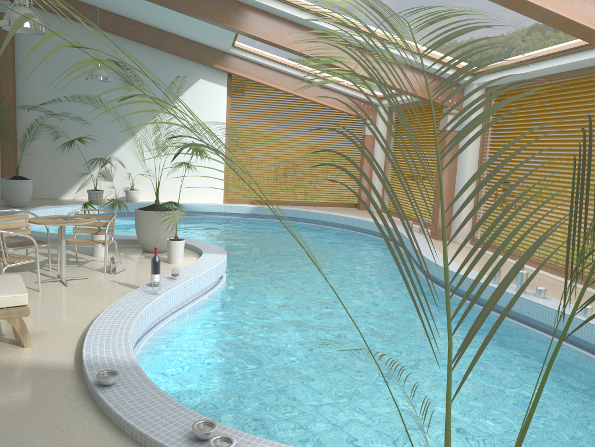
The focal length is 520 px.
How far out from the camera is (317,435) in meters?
3.49

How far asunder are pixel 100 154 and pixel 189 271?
29.1 ft

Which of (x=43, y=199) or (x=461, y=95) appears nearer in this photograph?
(x=461, y=95)

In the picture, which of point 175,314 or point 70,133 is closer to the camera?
point 175,314

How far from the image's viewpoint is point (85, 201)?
1383 cm

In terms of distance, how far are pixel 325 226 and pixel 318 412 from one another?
9665 millimetres

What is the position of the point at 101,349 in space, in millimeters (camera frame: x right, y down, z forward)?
(-1479, 949, 3887)

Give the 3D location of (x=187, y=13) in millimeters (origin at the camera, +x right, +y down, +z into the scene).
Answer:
(-1907, -3657, 8972)

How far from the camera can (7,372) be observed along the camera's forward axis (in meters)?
3.60

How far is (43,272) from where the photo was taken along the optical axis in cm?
630

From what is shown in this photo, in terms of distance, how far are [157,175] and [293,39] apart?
660 centimetres

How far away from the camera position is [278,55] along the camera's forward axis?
2213 cm

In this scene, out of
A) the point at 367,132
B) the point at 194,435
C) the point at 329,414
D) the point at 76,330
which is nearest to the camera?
the point at 194,435

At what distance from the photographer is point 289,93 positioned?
14601 millimetres

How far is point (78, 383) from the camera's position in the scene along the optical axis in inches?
137

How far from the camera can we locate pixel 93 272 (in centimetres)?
646

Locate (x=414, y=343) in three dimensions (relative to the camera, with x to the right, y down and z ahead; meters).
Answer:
(1.21, 1.24, 5.30)

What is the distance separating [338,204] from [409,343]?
1047 cm

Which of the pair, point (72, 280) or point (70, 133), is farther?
point (70, 133)

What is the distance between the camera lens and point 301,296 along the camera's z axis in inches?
268

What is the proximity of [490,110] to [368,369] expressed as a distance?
3.71 metres

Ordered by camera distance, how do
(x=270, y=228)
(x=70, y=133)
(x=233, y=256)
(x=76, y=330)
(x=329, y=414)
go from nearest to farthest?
(x=329, y=414), (x=76, y=330), (x=233, y=256), (x=270, y=228), (x=70, y=133)

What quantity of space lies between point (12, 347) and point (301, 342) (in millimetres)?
2551
